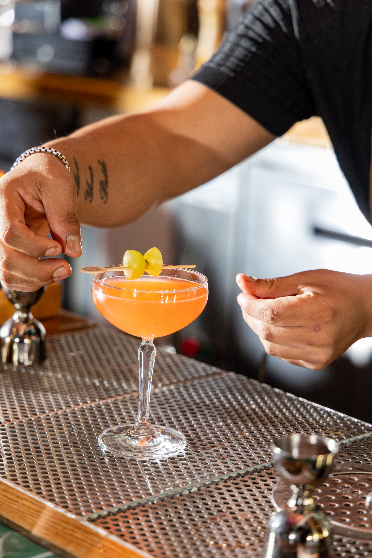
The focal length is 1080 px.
Prompt: Can you estimate how far the silver chain bracelet near (41, 150) is from the glass rim near (151, 292) in cm?
Response: 21.0

Prompt: How far does the glass foot lie from the point of view of this shot in cm?
Response: 87.6

Prompt: Compute the depth of the silver chain bracelet in camera coordinates. Measure in cm.
Response: 101.2

